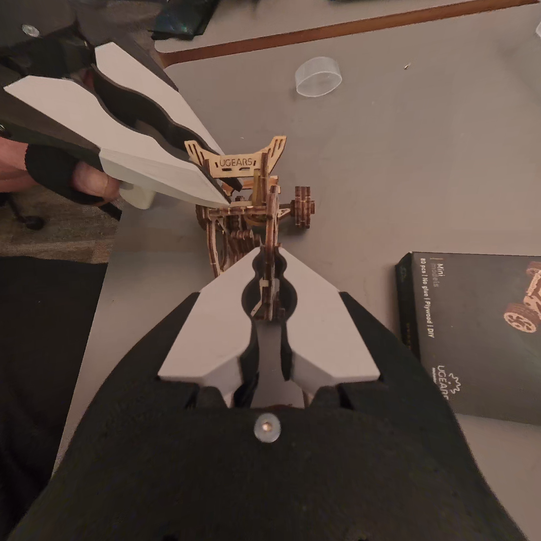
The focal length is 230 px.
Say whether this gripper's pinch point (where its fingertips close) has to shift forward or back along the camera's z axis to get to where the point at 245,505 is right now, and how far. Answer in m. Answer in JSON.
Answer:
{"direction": "back", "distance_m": 0.113}

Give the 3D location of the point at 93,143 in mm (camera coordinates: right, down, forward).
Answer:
(-81, -58, 104)

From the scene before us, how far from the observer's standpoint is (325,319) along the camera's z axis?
0.082 metres

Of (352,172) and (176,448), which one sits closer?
(176,448)

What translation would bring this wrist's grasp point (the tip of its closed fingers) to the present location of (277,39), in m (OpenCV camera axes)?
(0.008, -0.267, 0.125)

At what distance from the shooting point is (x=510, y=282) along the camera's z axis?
135 mm

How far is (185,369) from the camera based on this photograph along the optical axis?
0.213ft

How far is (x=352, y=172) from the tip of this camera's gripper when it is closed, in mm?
116

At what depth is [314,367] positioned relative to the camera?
0.217ft

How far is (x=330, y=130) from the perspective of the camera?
0.730 ft

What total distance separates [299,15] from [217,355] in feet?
1.313

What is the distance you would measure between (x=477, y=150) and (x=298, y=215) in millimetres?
168

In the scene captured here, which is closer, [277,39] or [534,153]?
[534,153]

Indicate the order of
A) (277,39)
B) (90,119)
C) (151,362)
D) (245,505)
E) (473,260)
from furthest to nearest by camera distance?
(277,39)
(473,260)
(90,119)
(151,362)
(245,505)

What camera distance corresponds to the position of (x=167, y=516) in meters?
0.038

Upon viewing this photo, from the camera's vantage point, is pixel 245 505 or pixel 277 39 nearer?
pixel 245 505

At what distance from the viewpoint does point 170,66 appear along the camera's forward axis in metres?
0.292

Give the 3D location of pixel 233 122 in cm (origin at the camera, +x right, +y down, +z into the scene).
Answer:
(-4.0, -15.9, 24.5)

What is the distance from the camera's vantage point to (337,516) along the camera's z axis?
0.038 meters

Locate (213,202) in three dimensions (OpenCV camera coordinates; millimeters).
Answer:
(-33, -39, 132)

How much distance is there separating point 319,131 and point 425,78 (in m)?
0.117

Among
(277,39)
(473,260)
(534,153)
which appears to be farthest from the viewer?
(277,39)

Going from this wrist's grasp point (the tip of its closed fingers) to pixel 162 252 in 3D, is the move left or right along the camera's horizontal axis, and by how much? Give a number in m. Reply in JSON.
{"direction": "left", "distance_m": 0.099}

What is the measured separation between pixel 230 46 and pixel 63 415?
423 millimetres

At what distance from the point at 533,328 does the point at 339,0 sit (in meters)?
0.393

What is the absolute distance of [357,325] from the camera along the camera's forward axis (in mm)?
80

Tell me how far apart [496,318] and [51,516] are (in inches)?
7.55
